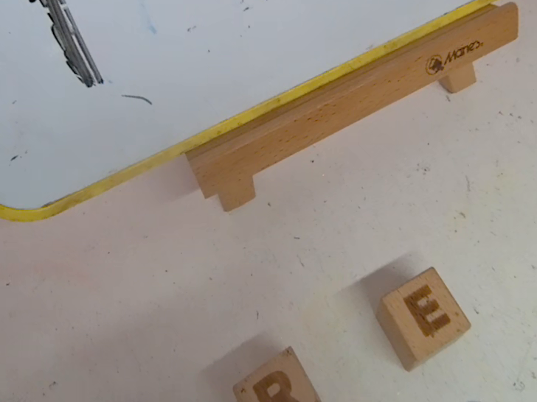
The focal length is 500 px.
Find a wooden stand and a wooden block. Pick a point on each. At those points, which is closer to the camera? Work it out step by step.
Wooden stand: at (441, 57), depth ≈ 25.6 cm
Wooden block: at (279, 400), depth ≈ 20.3 cm
Comparison: 20.3 < 25.6
Answer: wooden block
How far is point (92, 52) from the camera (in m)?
0.204
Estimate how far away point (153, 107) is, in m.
0.224
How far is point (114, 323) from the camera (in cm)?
24.9
